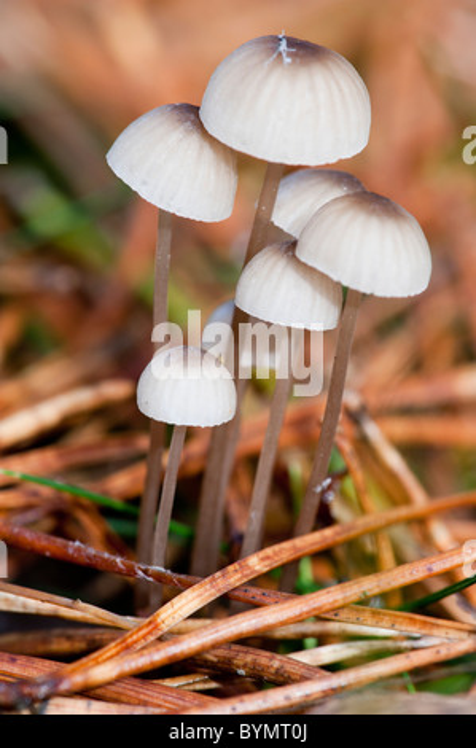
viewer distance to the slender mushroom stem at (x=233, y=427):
0.149 metres
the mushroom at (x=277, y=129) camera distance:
0.124 metres
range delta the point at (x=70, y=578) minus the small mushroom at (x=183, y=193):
0.045 metres
